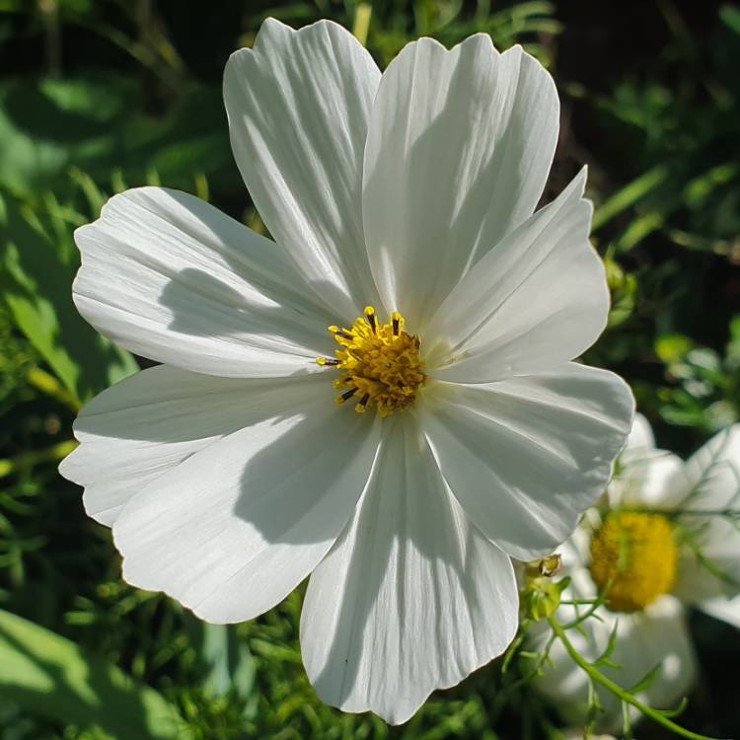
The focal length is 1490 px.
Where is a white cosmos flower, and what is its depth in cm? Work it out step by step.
Pixel: (452, 370)
Endpoints: (319, 691), (412, 44)
Apparent size = √((412 − 319)² + (691 − 44)²) = 654 px
Actual size ≈ 7.8 cm
Distance = focal length × actual size ÷ apparent size = 1490 × 7.8 ÷ 654 = 17.8 cm
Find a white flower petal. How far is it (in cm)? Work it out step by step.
Pixel: (405, 592)
Endpoints: (378, 713), (422, 438)
Apparent size = √((422 − 378)² + (713 − 438)²) = 278 px
Actual size ≈ 3.3 cm
Distance = focal length × actual size ÷ apparent size = 1490 × 3.3 ÷ 278 = 17.7 cm
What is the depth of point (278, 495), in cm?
18.2
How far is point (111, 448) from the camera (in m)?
0.18
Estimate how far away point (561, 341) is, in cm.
16.2
